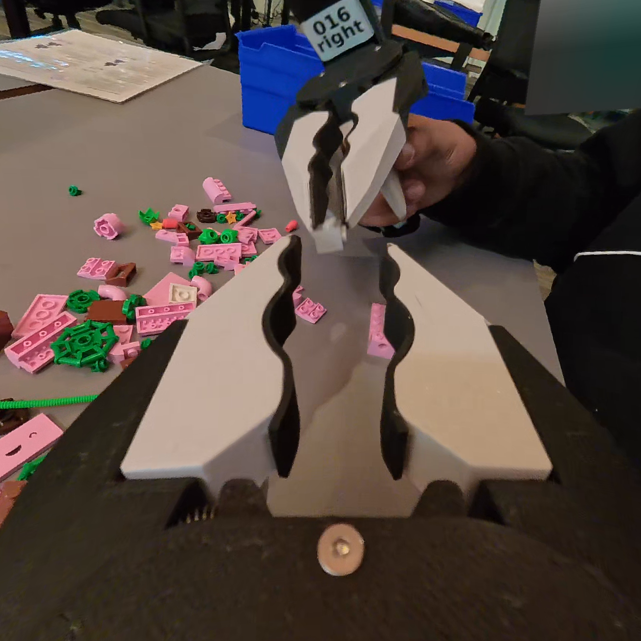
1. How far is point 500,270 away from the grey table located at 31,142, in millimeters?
451
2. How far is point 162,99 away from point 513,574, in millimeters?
609
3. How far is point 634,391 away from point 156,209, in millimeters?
363
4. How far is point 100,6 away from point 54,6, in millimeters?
237
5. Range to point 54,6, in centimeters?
211.1
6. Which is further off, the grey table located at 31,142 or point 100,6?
point 100,6
